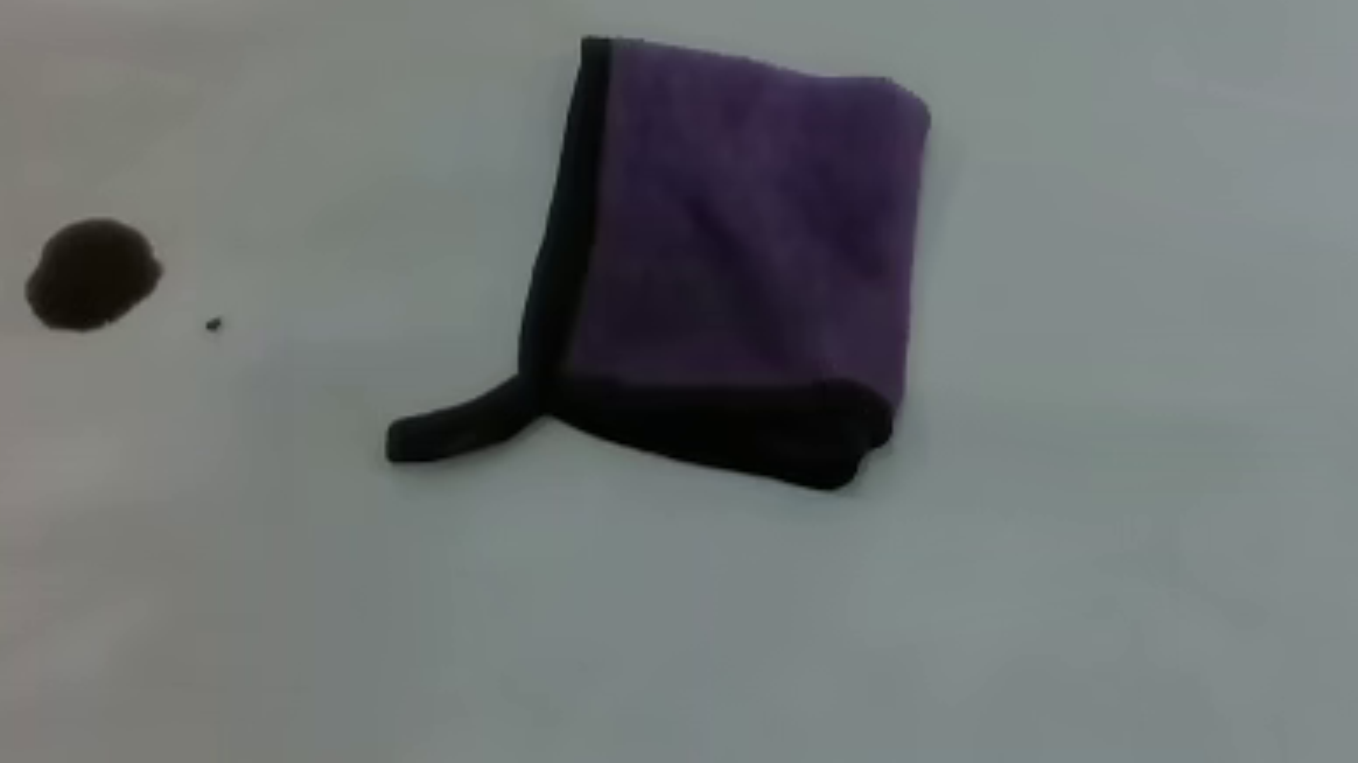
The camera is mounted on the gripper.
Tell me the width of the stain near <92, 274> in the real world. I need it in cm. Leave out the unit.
3.5
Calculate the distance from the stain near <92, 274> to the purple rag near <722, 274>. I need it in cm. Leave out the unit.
17.2
